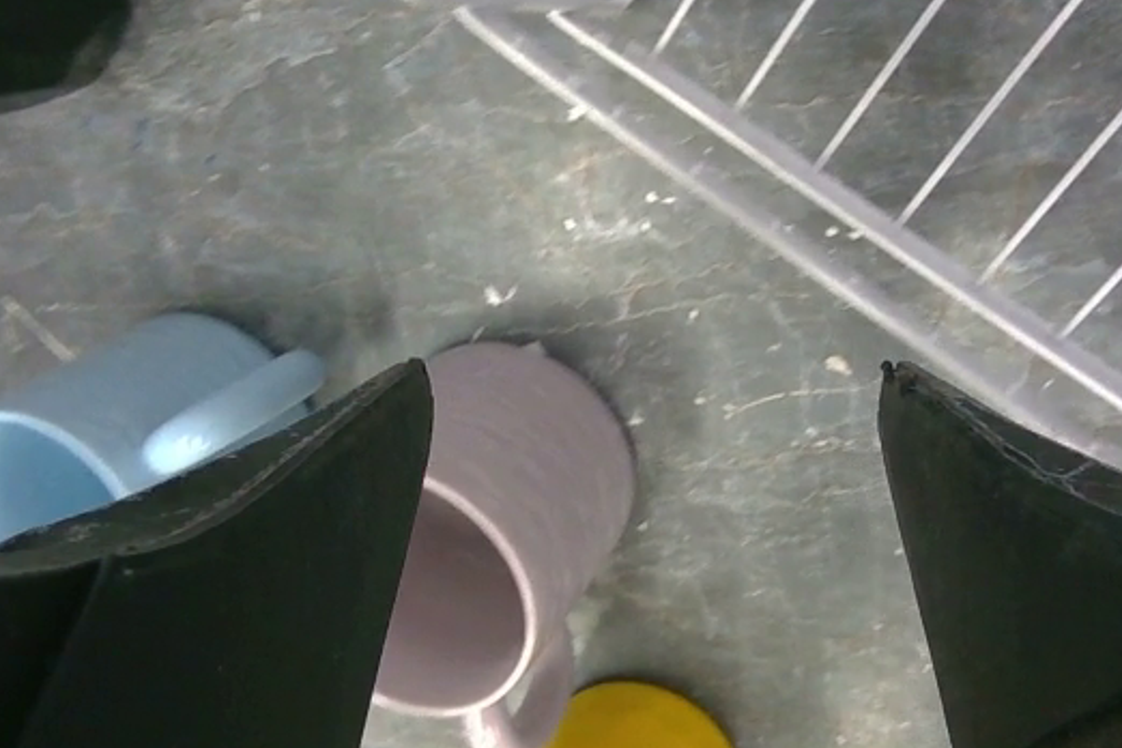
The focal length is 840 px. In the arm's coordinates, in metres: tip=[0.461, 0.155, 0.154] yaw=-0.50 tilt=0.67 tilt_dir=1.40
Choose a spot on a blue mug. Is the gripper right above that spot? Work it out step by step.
Blue mug: pixel (168, 413)
Spot straight below the gripper: (757, 244)
Offset right in the image ≈ -0.197 m
Offset up in the image ≈ -0.060 m
Image right, in the arm's axes = (cos(yaw), sin(yaw)) = (cos(-0.50), sin(-0.50)) = (0.878, -0.479)
Image up, in the arm's axes = (-sin(yaw), cos(yaw)) = (0.479, 0.878)
Move = offset right × image right + offset up × image up = -0.197 × (0.878, -0.479) + (-0.060) × (0.479, 0.878) = (-0.202, 0.042) m
New position = tip + move = (0.461, 0.155) + (-0.202, 0.042) = (0.259, 0.197) m
Length of the move = √((-0.202)² + 0.042²) = 0.206 m
Lined up (within 0.02 m)? 0.206 ≥ 0.02, so no
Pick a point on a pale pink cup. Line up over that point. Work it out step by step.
Pale pink cup: pixel (525, 508)
Spot straight below the gripper: (757, 244)
Offset right in the image ≈ -0.057 m
Offset up in the image ≈ -0.069 m
Image right, in the arm's axes = (cos(yaw), sin(yaw)) = (cos(-0.50), sin(-0.50)) = (0.878, -0.479)
Image up, in the arm's axes = (-sin(yaw), cos(yaw)) = (0.479, 0.878)
Move = offset right × image right + offset up × image up = -0.057 × (0.878, -0.479) + (-0.069) × (0.479, 0.878) = (-0.083, -0.033) m
New position = tip + move = (0.461, 0.155) + (-0.083, -0.033) = (0.378, 0.122) m
Length of the move = √((-0.083)² + (-0.033)²) = 0.089 m
Lined up to begin with (within 0.02 m)? 0.089 ≥ 0.02, so no
